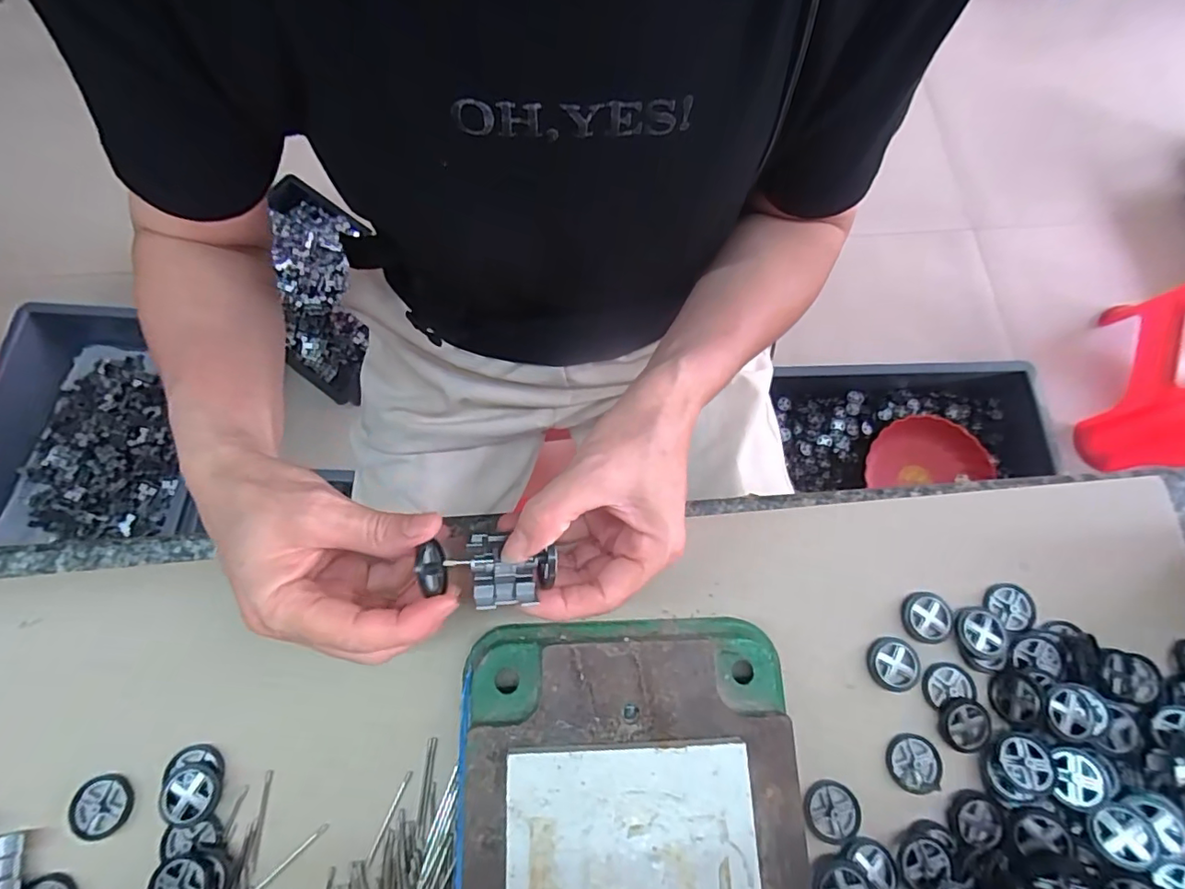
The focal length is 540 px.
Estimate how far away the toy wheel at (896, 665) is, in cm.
29.8
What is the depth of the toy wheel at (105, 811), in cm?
26.7
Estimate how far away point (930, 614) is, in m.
0.30
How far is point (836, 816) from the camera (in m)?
0.28
